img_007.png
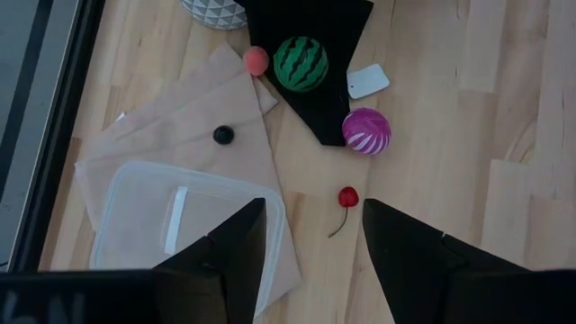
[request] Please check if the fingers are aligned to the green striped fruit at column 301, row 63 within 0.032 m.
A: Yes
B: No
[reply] B
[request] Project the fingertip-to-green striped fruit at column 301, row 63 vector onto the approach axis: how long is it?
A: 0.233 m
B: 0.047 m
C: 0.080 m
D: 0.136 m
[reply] A
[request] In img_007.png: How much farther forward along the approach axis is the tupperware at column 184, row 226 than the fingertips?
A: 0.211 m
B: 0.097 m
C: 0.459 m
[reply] A
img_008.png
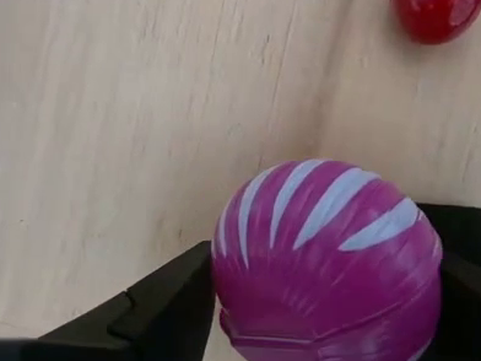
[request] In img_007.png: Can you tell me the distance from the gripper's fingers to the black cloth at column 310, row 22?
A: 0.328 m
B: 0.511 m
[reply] A
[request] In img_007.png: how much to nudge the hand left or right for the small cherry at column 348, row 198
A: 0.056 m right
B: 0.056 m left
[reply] A
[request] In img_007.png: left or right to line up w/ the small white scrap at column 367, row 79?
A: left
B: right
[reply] B
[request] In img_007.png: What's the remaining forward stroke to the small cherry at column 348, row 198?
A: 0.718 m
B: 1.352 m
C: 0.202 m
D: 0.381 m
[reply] C
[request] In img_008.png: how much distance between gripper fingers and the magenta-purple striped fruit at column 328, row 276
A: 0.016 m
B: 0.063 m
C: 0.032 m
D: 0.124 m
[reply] C
